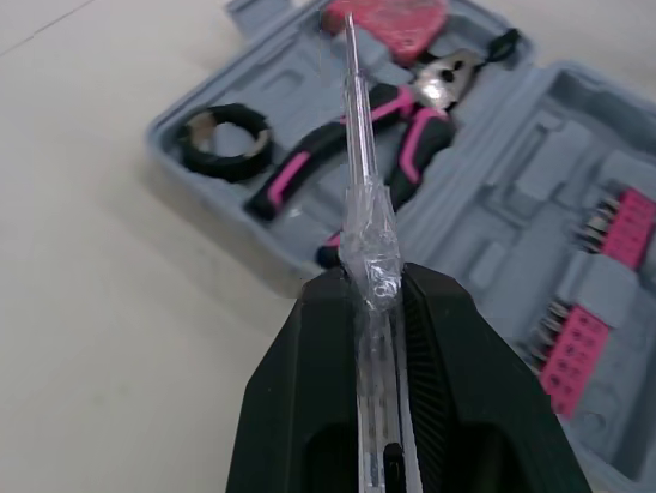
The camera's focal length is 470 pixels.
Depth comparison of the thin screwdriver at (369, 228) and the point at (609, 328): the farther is the point at (609, 328).
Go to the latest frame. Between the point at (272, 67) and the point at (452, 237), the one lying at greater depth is the point at (272, 67).
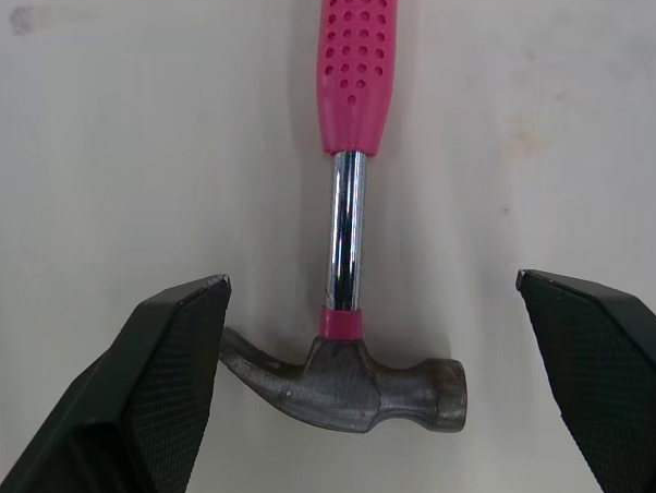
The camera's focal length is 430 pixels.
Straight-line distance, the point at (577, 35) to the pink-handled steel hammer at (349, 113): 8 centimeters.
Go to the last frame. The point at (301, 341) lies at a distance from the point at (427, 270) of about 4 centimeters.
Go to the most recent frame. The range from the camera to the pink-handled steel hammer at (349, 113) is 12 centimeters.
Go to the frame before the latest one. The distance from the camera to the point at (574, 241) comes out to 21 centimeters.
